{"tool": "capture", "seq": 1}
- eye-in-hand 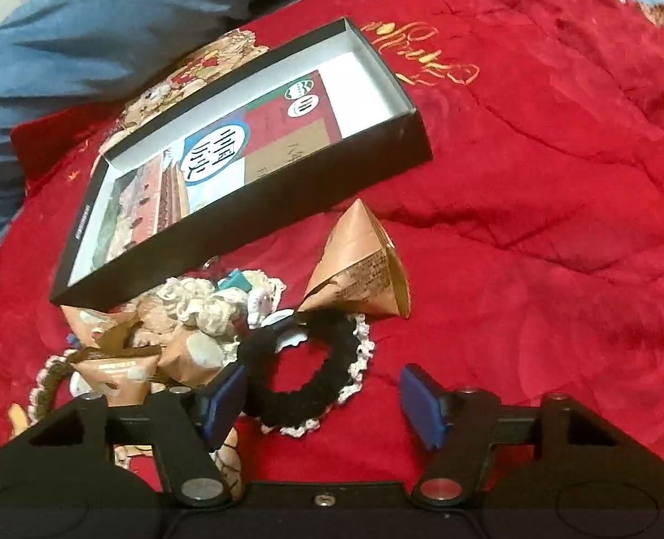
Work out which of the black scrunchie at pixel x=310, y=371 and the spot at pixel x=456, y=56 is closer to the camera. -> black scrunchie at pixel x=310, y=371
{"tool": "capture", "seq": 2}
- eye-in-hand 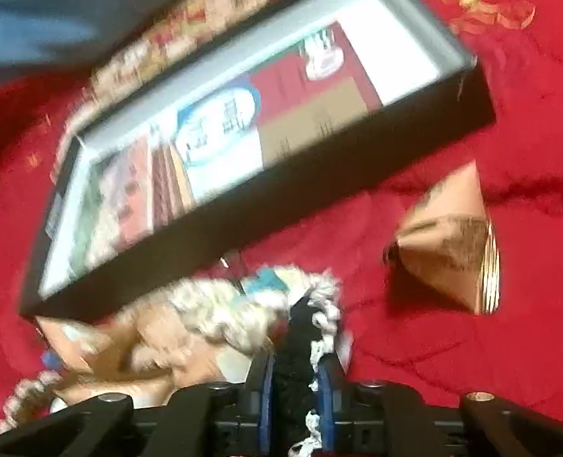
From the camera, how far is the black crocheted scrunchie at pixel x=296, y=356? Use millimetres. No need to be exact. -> 137
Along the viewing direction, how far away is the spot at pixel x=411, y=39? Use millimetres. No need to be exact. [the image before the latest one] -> 351
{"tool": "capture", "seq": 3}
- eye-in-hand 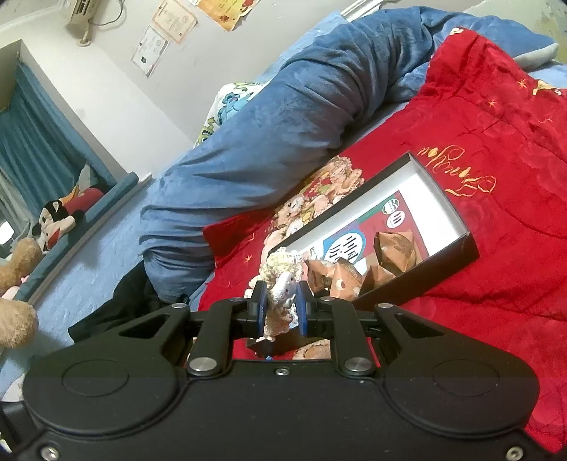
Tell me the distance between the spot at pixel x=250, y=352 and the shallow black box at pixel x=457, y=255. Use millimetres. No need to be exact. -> 328
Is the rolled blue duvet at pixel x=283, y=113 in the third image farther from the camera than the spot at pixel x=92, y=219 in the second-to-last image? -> Yes.
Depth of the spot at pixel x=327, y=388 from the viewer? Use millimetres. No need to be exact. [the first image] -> 178
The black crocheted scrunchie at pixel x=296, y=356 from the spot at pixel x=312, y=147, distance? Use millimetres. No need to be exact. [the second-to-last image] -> 123
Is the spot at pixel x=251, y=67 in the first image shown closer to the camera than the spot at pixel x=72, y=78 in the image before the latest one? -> Yes.
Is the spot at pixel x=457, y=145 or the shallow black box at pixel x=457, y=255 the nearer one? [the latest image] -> shallow black box at pixel x=457, y=255
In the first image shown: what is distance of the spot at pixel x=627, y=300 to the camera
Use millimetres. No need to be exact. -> 147
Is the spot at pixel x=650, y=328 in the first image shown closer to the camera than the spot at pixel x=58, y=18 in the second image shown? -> Yes.
